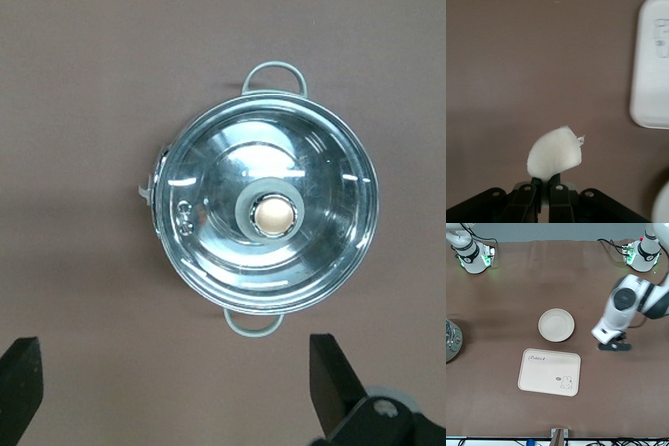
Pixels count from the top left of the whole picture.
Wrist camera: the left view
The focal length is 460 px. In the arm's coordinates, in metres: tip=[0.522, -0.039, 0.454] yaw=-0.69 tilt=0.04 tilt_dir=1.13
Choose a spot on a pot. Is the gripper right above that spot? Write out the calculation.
Pot: pixel (264, 205)
Where the gripper would land: (197, 196)
Error right in the picture ≈ 0.073 m
Error up in the picture ≈ 0.004 m
Picture right, in the arm's axes = (cos(yaw), sin(yaw)) = (cos(-0.69), sin(-0.69)) = (0.771, -0.637)
Picture up, in the arm's axes = (-sin(yaw), cos(yaw)) = (0.637, 0.771)
Move = error right × picture right + error up × picture up = 0.073 × (0.771, -0.637) + 0.004 × (0.637, 0.771) = (0.059, -0.043) m
New position = tip + move = (0.522, -0.039) + (0.059, -0.043) = (0.581, -0.082) m
Length of the move = √(0.059² + (-0.043)²) = 0.073 m
Lined up (within 0.02 m)? 0.073 ≥ 0.02, so no
